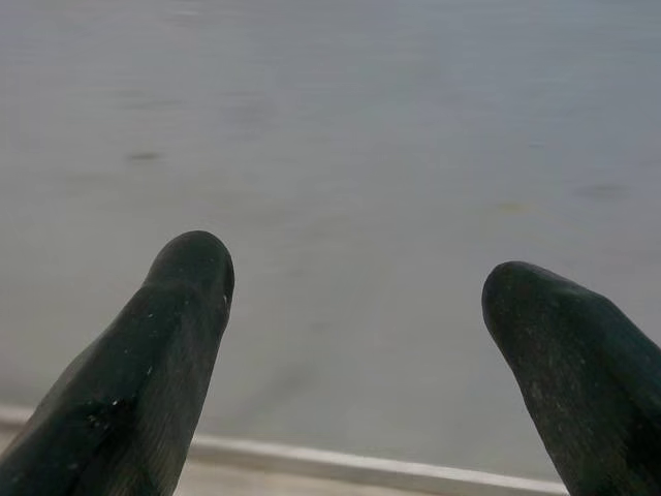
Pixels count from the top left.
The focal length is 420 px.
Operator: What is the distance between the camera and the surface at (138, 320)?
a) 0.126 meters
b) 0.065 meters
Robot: b
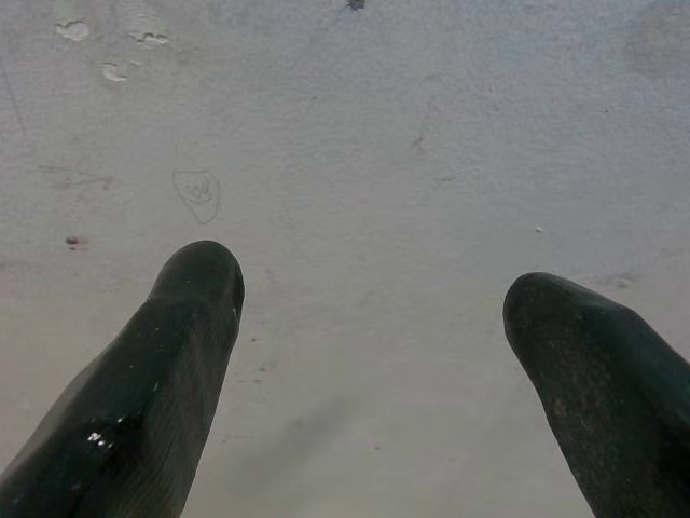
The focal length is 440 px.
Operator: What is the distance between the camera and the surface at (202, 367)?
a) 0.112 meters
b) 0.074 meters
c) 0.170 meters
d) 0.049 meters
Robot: b
